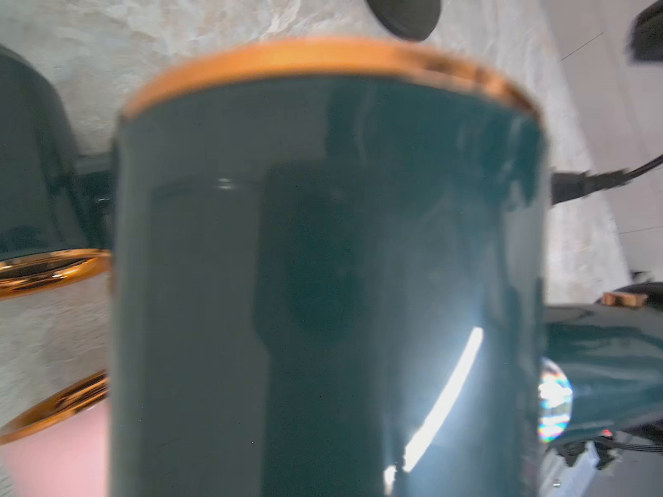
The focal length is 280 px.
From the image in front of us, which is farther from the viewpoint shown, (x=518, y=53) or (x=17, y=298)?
(x=518, y=53)

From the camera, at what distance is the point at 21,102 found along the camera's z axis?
0.13 meters

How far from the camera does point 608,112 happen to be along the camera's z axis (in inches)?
20.91

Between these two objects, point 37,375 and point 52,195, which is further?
point 37,375

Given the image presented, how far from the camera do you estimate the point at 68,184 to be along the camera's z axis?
14.6 cm

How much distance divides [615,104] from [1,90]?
793 mm

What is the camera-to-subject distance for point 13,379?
16.0 cm

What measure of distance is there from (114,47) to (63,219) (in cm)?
14.3

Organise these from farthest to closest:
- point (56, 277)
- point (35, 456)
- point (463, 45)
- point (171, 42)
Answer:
1. point (463, 45)
2. point (171, 42)
3. point (56, 277)
4. point (35, 456)

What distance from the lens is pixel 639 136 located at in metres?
0.51

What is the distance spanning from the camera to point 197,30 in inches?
9.27

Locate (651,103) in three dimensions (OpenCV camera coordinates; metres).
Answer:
(0.544, -0.231, 0.494)

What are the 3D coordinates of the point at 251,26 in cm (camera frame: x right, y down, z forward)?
(-7.2, -18.7, 25.7)

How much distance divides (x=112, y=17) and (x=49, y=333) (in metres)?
0.21

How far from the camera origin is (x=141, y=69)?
0.21 m

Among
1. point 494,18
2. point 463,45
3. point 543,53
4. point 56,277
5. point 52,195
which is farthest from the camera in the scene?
point 543,53

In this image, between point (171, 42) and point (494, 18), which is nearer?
point (171, 42)

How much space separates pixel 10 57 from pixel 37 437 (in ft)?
0.54

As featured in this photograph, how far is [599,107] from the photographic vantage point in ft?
1.76

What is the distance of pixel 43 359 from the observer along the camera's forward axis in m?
0.17

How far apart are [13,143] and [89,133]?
7.4 cm

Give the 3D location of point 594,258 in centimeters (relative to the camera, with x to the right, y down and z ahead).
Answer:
(44.4, 1.7, 47.8)

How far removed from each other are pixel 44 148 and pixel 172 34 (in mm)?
146
